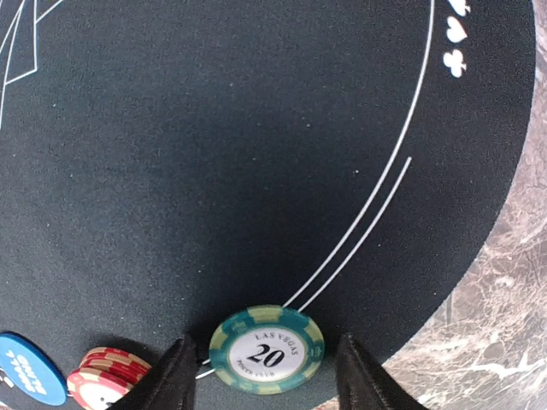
### camera to the blue chip at (40, 376) distance pls
Options: 98 mm | 58 mm
98 mm

### Q: lateral offset of the blue chip at (40, 376) from the end effector's fingertips.
Options: left 112 mm | right 112 mm
left 112 mm

### Which horizontal and vertical shift centers the end effector on the green chip at (267, 349)?
Right 0 mm; up 4 mm.

